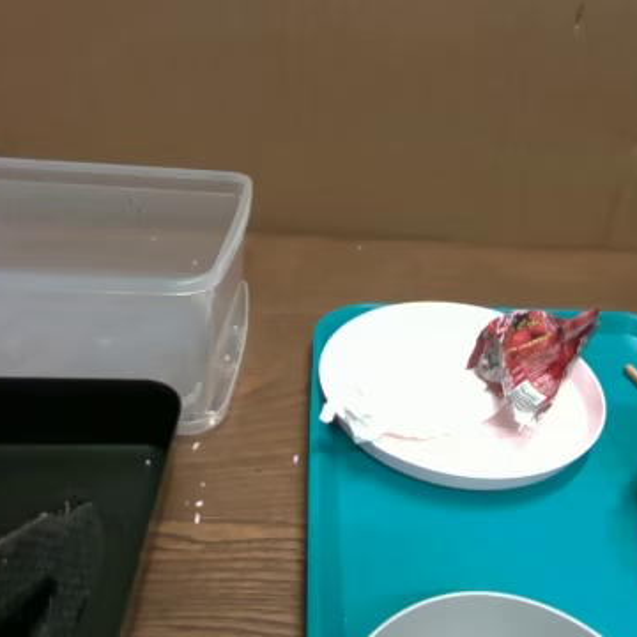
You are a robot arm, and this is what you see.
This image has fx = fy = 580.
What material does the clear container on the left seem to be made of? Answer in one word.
Plastic

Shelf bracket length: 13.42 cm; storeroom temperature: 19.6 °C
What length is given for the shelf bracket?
13.42 cm

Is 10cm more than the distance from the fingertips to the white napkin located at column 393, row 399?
Nope

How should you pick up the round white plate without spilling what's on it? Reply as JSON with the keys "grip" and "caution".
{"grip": "hold it firmly by the rim", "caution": "keep it level so nothing slides off"}

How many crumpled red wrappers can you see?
There is one crumpled red wrapper.

